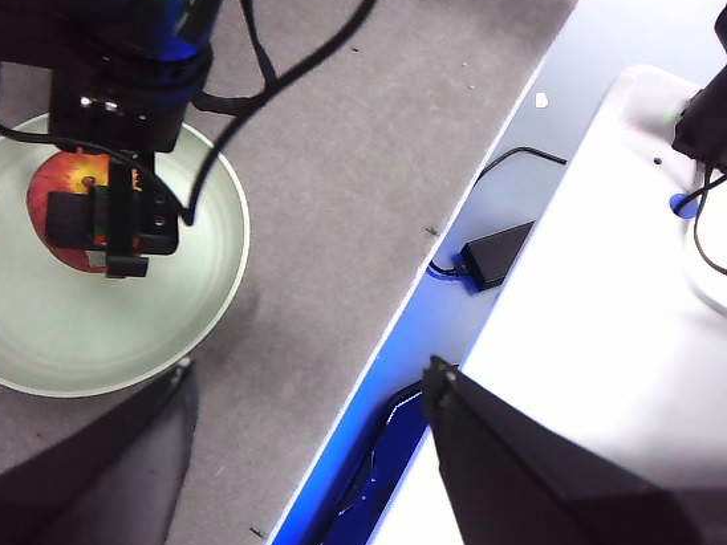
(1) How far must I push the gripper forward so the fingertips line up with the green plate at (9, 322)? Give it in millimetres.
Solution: 226
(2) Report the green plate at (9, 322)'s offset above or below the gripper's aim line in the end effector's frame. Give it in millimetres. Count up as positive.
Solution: -100
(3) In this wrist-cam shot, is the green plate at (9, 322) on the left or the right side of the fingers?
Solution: left
